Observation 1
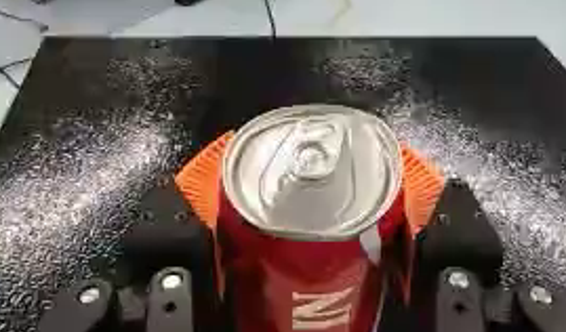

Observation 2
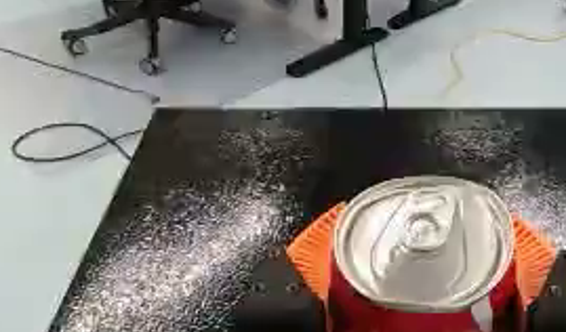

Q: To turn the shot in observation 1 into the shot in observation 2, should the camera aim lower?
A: no
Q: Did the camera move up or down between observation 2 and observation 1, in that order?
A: down
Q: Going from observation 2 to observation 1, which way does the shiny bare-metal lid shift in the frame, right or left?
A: left
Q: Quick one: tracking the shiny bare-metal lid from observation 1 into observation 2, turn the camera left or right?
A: right
